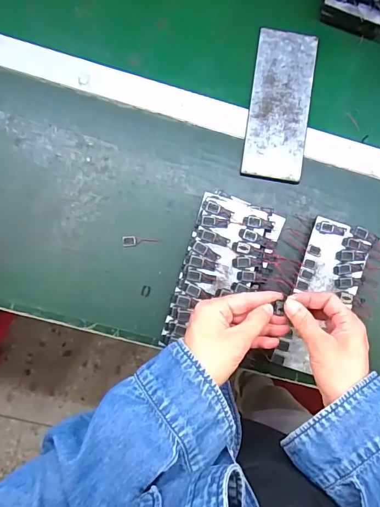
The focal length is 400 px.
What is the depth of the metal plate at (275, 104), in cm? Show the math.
Edges: (289, 31), (268, 178)
Physical span ≈ 20.2 cm
Span in the image = √((289 - 268)² + (178 - 31)²) = 148 px
Distance from the camera = focal length × physical span / span in the image = 400 × 20.2 / 148 = 54.6 cm
